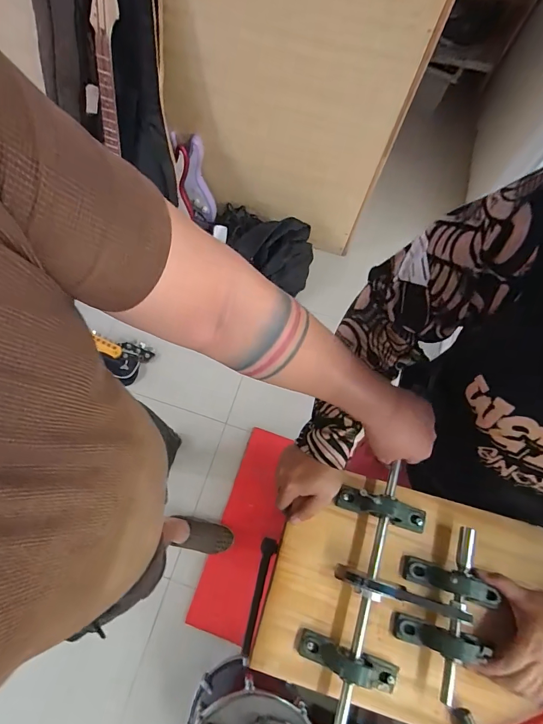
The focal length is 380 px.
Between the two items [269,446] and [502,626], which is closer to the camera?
[502,626]

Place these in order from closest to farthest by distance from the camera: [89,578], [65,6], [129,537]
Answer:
[89,578] < [129,537] < [65,6]

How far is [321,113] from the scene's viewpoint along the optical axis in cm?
133.6

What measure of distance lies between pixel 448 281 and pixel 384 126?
3.672 feet

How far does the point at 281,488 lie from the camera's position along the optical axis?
53.1 cm

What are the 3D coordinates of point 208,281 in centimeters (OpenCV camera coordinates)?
(-5.2, -6.1, 31.1)

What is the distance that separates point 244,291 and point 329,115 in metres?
1.23

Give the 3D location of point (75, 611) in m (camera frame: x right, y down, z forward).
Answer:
(-0.163, 0.209, 0.280)

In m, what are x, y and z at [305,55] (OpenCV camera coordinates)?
(0.083, -0.860, 1.221)

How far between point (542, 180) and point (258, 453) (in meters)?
1.22

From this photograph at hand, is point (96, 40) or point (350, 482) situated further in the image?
point (96, 40)

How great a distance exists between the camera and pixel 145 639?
1.05m

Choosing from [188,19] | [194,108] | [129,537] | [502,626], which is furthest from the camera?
[194,108]

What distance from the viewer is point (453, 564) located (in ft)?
1.71

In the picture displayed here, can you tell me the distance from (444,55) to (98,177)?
8.093 feet

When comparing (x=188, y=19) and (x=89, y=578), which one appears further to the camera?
(x=188, y=19)

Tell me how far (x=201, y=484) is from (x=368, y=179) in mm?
1243

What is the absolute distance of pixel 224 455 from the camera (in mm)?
1437

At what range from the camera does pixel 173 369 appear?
153.6cm

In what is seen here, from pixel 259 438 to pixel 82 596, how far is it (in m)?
1.18

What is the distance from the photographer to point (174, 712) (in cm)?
98.2

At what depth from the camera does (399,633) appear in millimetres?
482

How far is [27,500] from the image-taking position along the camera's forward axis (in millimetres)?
218
